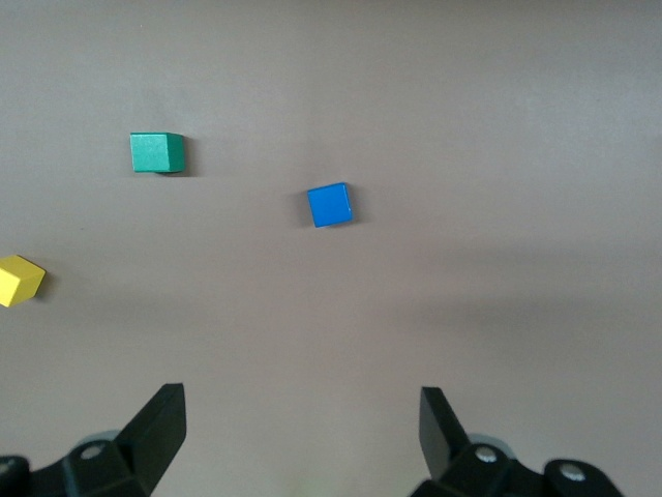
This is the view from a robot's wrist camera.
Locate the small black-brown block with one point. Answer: no small black-brown block visible
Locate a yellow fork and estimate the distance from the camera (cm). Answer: not visible
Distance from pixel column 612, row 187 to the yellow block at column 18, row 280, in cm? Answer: 83.6 centimetres
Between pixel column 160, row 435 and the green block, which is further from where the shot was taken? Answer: the green block
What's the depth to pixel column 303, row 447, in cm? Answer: 64.7 centimetres
